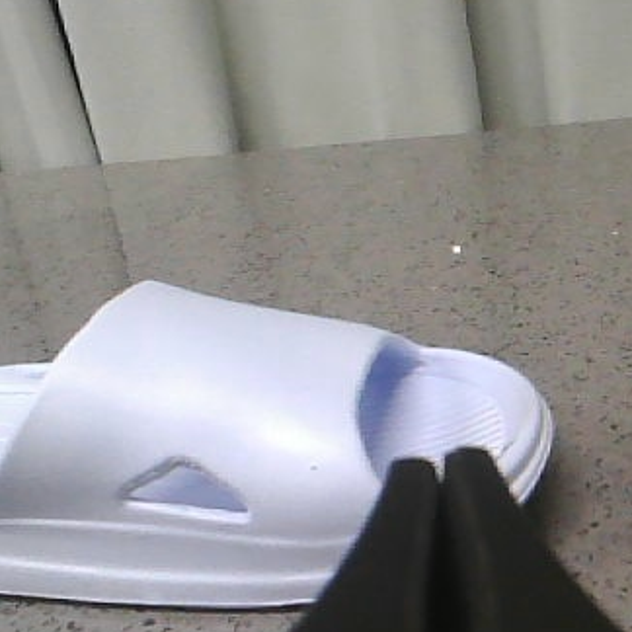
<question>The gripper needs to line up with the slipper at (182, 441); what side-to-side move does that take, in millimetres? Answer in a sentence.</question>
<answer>With respect to the gripper tips, the lateral displacement of the slipper at (182, 441) is 62 millimetres to the left.</answer>
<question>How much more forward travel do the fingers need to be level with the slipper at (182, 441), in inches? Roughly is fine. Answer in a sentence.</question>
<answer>The fingertips would come level with the slipper at (182, 441) after a forward move of 4 inches.</answer>
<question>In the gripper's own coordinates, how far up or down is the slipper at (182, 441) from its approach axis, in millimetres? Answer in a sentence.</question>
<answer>The up/down move of the end effector in its own frame that lines it up with the slipper at (182, 441) is 51 millimetres down.</answer>
